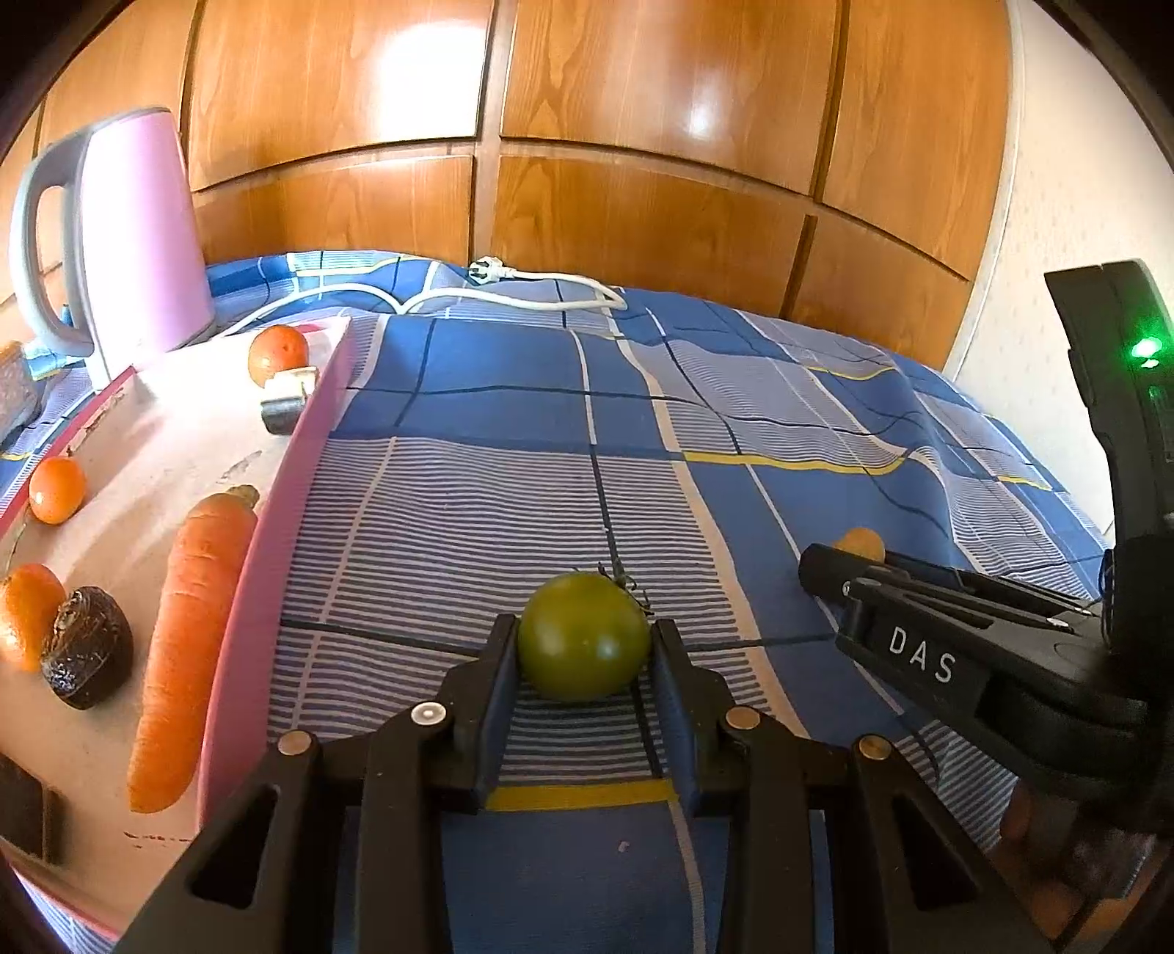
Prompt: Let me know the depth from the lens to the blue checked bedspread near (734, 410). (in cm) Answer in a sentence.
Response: The distance between the lens and the blue checked bedspread is 27.0 cm.

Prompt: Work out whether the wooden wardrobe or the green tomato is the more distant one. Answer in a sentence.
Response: Of the two, the wooden wardrobe and the green tomato, the farther is the wooden wardrobe.

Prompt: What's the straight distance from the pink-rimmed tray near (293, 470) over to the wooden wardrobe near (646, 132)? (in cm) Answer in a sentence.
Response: The actual distance between the pink-rimmed tray and the wooden wardrobe is close to 47.4 cm.

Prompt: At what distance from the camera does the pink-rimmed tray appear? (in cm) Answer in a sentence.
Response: The pink-rimmed tray is at a depth of 13.2 cm.

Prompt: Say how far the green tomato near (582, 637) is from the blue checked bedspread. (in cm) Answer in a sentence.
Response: The vector from the green tomato to the blue checked bedspread has a length of 21.4 cm.

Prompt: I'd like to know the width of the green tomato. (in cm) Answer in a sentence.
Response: Measured across, the green tomato comes to 3.3 cm.

